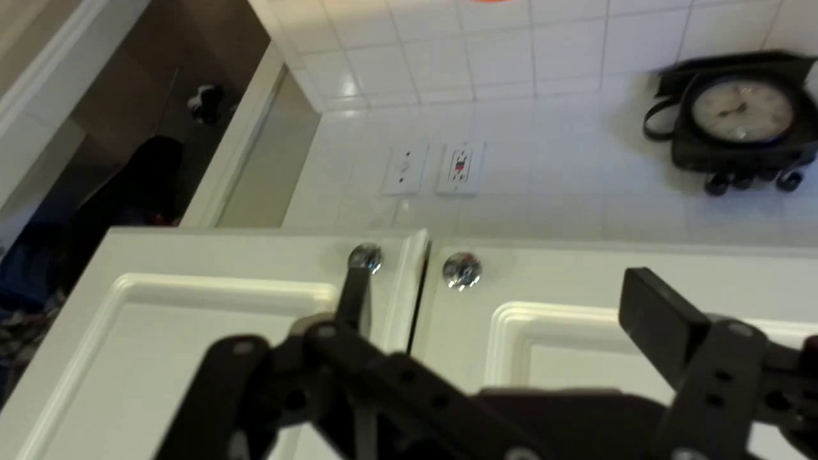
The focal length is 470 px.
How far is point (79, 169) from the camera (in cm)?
264.9
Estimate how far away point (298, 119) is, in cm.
103.6
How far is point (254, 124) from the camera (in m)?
1.008
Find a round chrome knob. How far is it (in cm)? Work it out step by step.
Pixel: (367, 256)
Edges: (351, 252), (381, 260)
Span in the image = sqrt((381 - 351)^2 + (260 - 252)^2) = 31 px
Physical span ≈ 2.6 cm
Depth = focal length * physical span / span in the image = 470 * 2.6 / 31 = 39.4 cm
